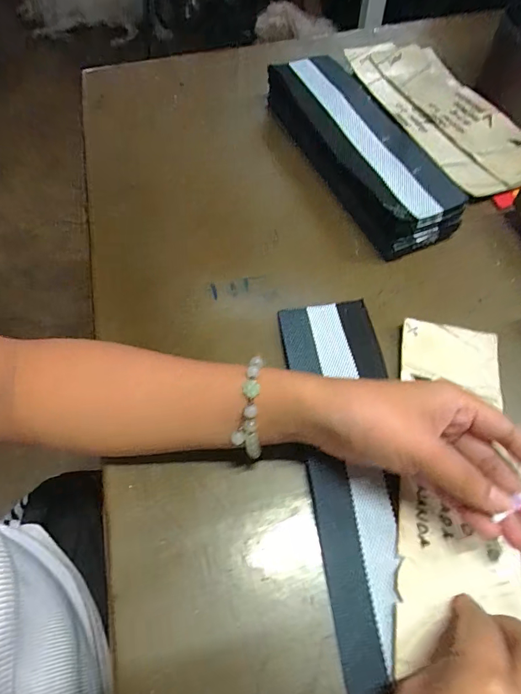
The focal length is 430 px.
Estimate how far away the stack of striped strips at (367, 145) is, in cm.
44.2
